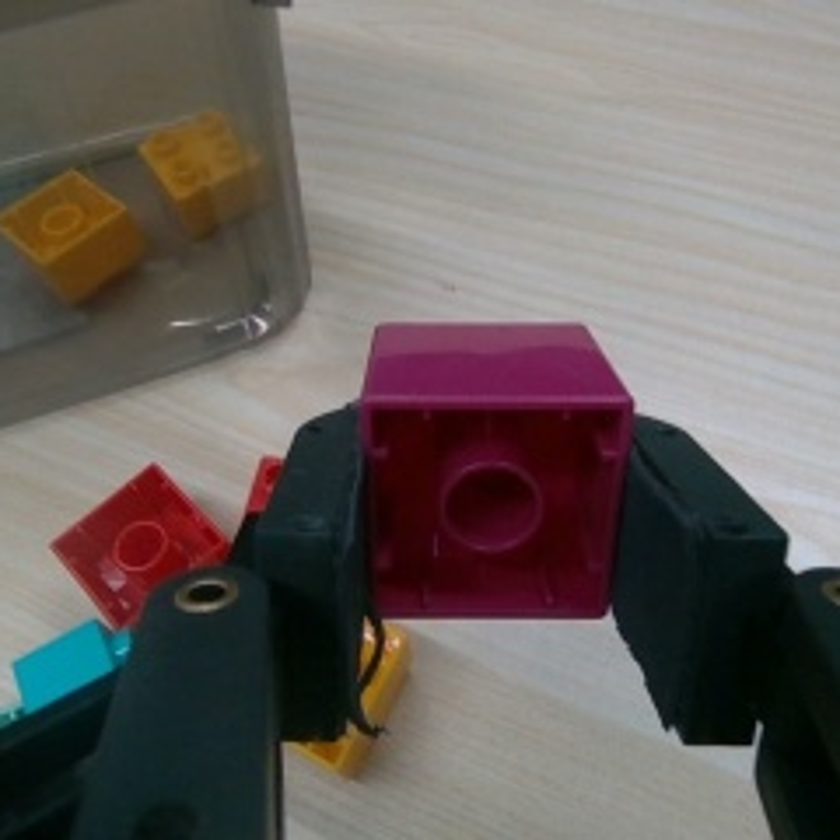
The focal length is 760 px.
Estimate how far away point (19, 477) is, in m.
0.221
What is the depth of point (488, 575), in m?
0.096
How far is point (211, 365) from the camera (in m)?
0.239
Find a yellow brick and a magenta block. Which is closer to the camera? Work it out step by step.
Yellow brick: pixel (71, 229), depth ~ 24.5 cm
Magenta block: pixel (495, 407), depth ~ 8.7 cm
Depths: 8.7 < 24.5
Closer to the camera: magenta block
